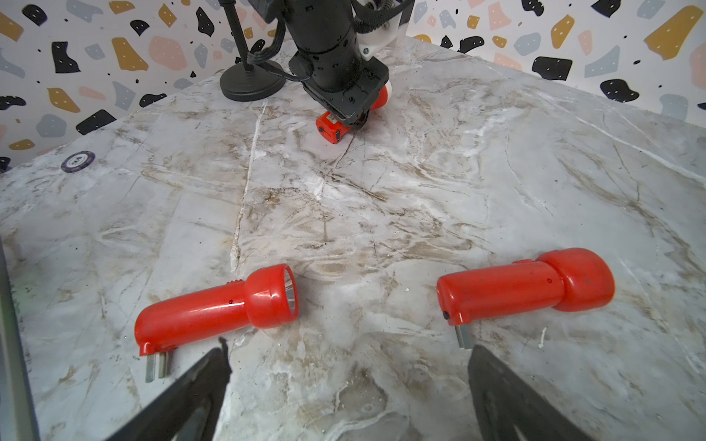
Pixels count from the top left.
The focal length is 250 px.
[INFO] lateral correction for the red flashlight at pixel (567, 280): Right
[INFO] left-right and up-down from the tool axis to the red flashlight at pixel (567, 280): 16.5 cm to the right / 3.4 cm down
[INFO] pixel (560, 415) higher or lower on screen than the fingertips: Lower
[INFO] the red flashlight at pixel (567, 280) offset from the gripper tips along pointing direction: 8.6 cm
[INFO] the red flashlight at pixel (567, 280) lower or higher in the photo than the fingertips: Higher
